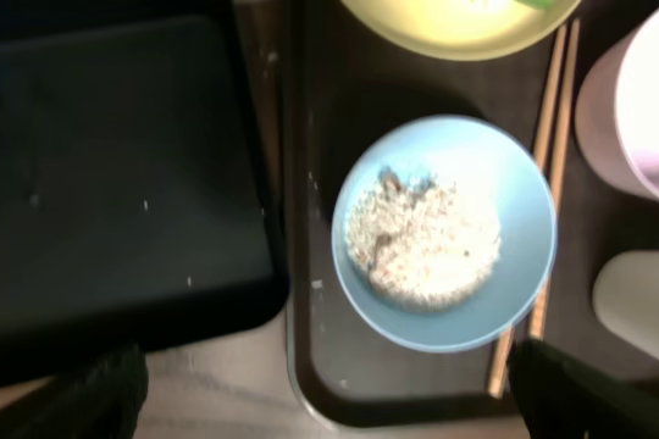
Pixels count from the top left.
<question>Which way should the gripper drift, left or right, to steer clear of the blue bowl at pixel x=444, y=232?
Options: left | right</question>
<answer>left</answer>
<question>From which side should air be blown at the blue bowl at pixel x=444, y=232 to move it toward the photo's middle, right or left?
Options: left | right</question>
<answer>right</answer>
